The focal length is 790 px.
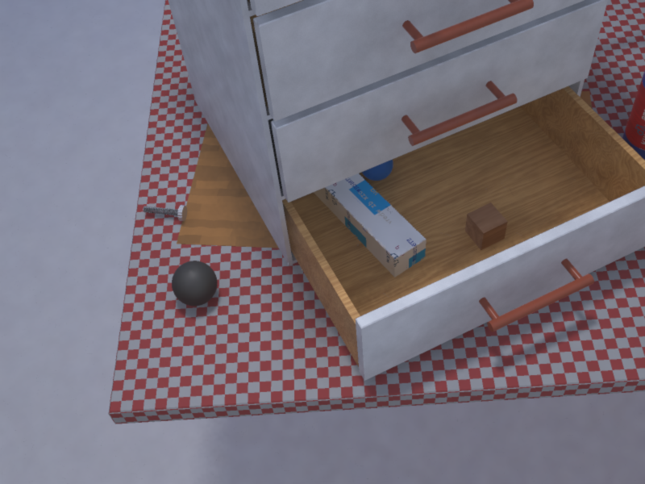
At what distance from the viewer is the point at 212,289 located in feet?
2.813

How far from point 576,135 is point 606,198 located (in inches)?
3.18

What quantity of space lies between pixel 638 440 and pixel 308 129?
4.261 ft

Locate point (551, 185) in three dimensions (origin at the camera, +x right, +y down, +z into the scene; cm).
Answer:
(27.2, -6.6, 93.5)

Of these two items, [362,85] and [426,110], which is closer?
[362,85]

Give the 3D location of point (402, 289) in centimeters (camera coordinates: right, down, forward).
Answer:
(8.8, 5.2, 86.3)

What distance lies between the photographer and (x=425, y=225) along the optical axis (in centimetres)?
91.4

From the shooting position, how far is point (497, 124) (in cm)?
100.0

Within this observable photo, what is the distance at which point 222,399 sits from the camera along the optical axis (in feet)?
2.658

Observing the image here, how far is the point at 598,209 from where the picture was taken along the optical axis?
77.9 centimetres

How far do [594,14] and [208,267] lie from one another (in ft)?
1.577

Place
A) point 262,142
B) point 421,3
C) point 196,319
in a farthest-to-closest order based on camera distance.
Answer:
point 196,319 → point 262,142 → point 421,3

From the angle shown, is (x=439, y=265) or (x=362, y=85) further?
(x=439, y=265)

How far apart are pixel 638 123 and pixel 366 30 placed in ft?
1.384

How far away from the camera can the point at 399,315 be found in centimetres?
73.3

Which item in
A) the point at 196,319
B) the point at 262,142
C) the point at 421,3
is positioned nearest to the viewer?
the point at 421,3

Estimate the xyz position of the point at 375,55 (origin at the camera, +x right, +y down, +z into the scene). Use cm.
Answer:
(4.7, -16.7, 70.5)

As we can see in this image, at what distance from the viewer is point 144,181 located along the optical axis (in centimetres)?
99.8

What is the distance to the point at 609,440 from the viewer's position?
1.701m

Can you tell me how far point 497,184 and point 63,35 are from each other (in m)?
2.133

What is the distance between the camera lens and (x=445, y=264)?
0.880 m

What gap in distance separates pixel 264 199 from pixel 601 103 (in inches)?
18.43

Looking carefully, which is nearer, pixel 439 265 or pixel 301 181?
pixel 301 181
